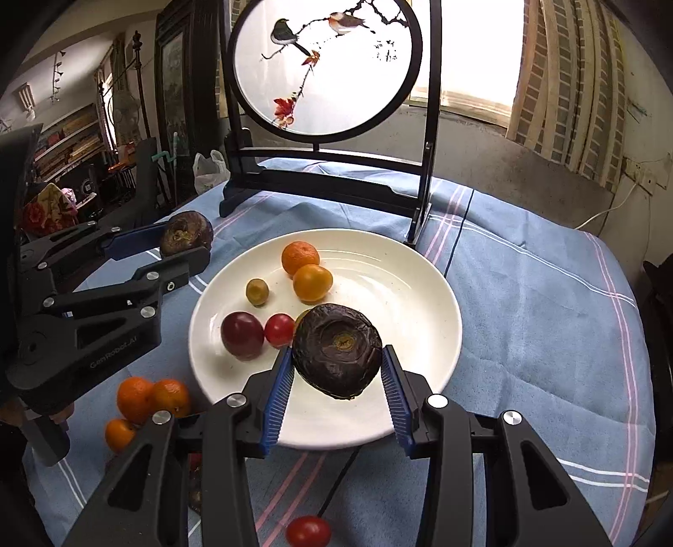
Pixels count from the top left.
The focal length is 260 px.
Please report the distance between the lens and point x=248, y=463.
About 15.8 centimeters.

Estimate the camera's range to point x=255, y=150.
About 39.8 centimeters.

Is the gap between the camera and point x=251, y=204 smaller than 20 centimeters? (Y/N)
N.

Which is more close to camera, point x=278, y=476 or point x=226, y=417?
Point x=226, y=417.

Note to self: check how much farther point x=205, y=215 is from the camera than point x=308, y=280.
About 18.0 centimeters.

How far are point x=278, y=476 and point x=205, y=215 from each other?
About 44.8 centimeters.

